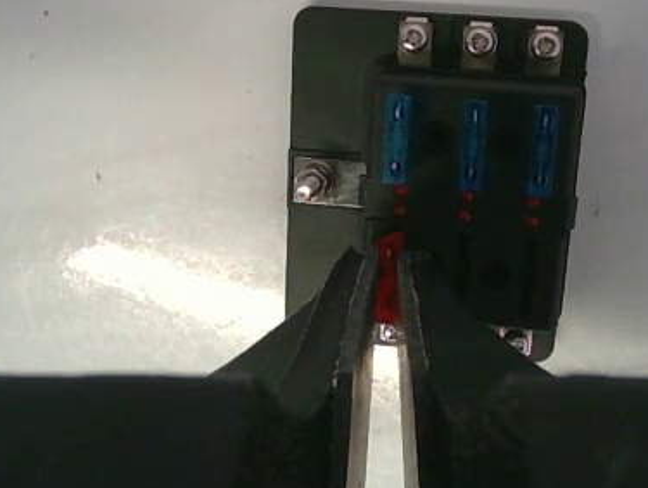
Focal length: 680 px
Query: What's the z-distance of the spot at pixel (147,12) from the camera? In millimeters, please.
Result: It's 179 mm away.
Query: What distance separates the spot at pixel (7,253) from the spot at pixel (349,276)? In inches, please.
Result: My estimate is 5.1 in.
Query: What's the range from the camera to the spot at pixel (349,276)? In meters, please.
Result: Somewhere near 0.126 m.
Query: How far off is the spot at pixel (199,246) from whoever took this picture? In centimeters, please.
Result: The depth is 19.5 cm.
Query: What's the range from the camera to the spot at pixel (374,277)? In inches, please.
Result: 5.5 in from the camera.
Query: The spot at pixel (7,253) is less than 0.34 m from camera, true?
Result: Yes.
